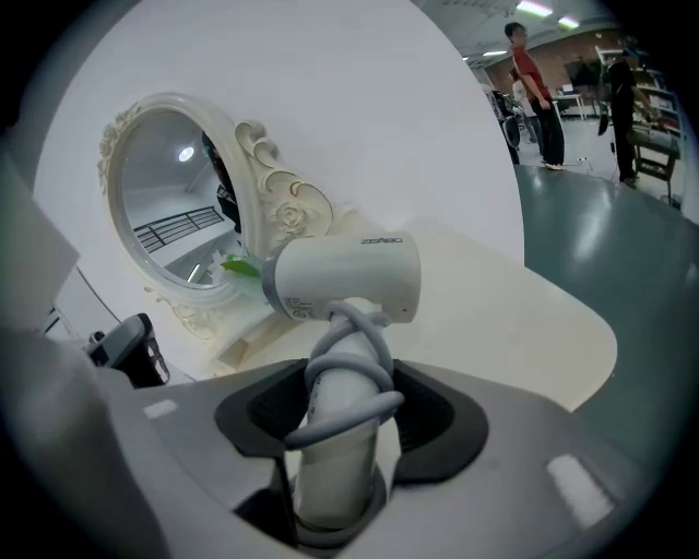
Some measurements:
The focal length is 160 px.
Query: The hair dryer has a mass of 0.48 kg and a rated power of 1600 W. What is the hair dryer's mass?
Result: 0.48 kg
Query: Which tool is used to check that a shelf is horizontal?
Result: a spirit level
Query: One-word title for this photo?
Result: Vanity
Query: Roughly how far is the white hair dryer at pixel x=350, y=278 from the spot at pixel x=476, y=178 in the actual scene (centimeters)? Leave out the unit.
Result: 49.0
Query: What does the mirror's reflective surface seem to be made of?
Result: It seems to be made of glass.
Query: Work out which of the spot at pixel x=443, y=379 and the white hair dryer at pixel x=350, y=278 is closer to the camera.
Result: spot at pixel x=443, y=379
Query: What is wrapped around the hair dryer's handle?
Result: its grey cord
